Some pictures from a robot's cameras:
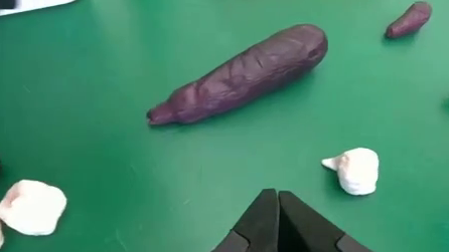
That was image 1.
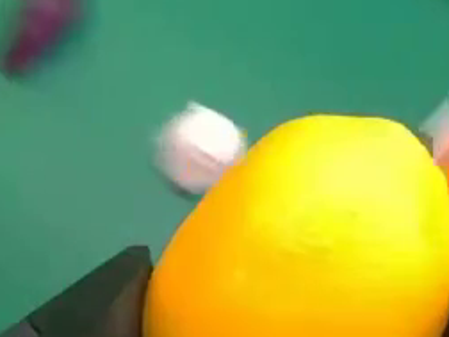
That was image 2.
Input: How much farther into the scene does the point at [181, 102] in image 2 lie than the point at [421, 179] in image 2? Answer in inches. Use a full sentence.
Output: The difference in camera distance, the point at [181, 102] in image 2 minus the point at [421, 179] in image 2, is 7.1 inches.
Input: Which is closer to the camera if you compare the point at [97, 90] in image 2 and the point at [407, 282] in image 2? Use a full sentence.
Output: Comparing the point at [97, 90] in image 2 with the point at [407, 282] in image 2, the nearer to the camera is the point at [407, 282] in image 2.
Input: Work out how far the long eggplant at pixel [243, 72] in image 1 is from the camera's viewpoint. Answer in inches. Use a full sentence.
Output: The long eggplant at pixel [243, 72] in image 1 lies at roughly 9.9 inches from the camera.
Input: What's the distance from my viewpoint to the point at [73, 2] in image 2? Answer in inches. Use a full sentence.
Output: The distance between the camera and the point at [73, 2] in image 2 comes out to 10.7 inches.
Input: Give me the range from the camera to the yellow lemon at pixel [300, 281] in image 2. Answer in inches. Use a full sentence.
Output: The yellow lemon at pixel [300, 281] in image 2 has a depth from the camera of 3.2 inches.
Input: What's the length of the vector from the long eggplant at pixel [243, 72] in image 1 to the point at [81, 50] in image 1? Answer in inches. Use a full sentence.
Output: Measured point to point, the long eggplant at pixel [243, 72] in image 1 and the point at [81, 50] in image 1 are 5.9 inches apart.
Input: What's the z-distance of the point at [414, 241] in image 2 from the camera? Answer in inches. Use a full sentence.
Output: The z-distance from the camera to the point at [414, 241] in image 2 is 3.3 inches.
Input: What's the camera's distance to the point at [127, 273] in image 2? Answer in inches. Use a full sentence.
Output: From the lens, the point at [127, 273] in image 2 is about 3.6 inches away.
